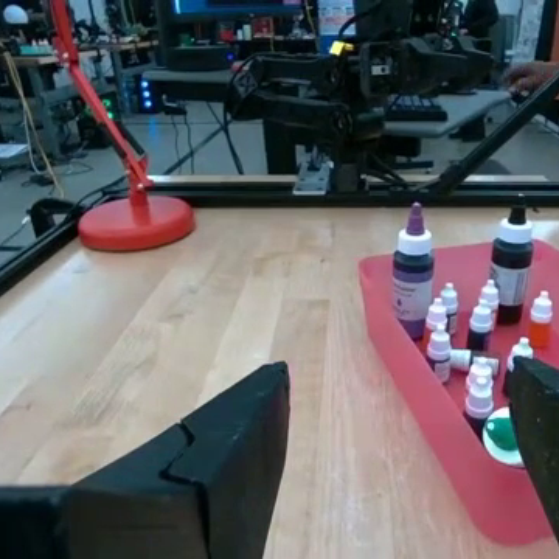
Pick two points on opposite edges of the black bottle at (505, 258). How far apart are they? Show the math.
Real span ≈ 3.3 cm
Edge pixels: (491, 257), (529, 262)
Apparent span = sqrt((529 - 491)^2 + (262 - 257)^2) = 38 px
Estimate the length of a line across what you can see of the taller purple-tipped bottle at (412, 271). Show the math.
Real span ≈ 3.3 cm
Edge pixels: (393, 271), (432, 271)
Apparent span = 432 - 393 = 39 px
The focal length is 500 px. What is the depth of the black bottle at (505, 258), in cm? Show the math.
Depth = focal length * real span / apparent span = 500 * 3.3 / 38 = 43.4 cm
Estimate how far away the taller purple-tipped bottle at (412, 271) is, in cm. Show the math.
Depth = focal length * real span / apparent span = 500 * 3.3 / 39 = 42.3 cm
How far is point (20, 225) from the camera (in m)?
2.648
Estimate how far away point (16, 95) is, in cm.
354.2
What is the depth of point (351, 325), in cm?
48.2
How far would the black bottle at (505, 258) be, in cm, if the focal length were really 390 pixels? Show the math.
Depth = focal length * real span / apparent span = 390 * 3.3 / 38 = 33.9 cm
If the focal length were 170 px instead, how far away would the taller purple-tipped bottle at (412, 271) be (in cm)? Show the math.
Depth = focal length * real span / apparent span = 170 * 3.3 / 39 = 14.4 cm
